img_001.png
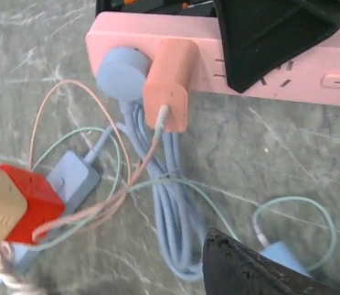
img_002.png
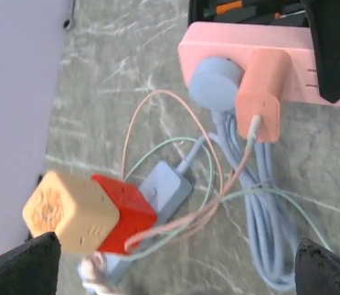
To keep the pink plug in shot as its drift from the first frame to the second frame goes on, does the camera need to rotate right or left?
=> right
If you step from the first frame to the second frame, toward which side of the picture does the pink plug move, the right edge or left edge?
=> right edge
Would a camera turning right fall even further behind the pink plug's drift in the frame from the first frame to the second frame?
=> no
